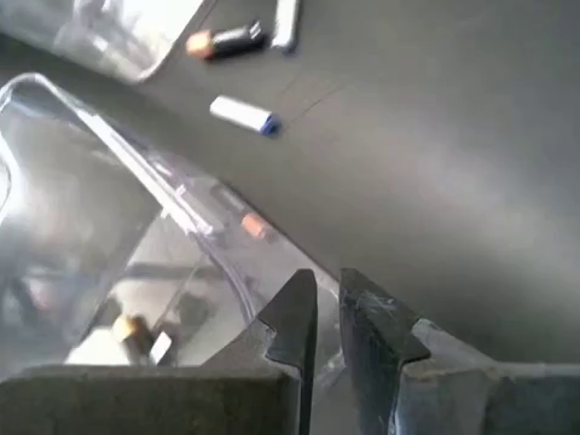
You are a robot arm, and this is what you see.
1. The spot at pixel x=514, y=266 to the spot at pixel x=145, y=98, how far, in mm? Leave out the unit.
251
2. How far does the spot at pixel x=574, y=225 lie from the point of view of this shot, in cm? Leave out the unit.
15.2
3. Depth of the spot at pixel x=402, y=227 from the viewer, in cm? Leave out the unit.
18.2
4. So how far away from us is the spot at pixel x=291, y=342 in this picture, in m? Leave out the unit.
0.066
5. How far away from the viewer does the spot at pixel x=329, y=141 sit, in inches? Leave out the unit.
8.1
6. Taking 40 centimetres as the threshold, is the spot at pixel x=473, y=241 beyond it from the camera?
No
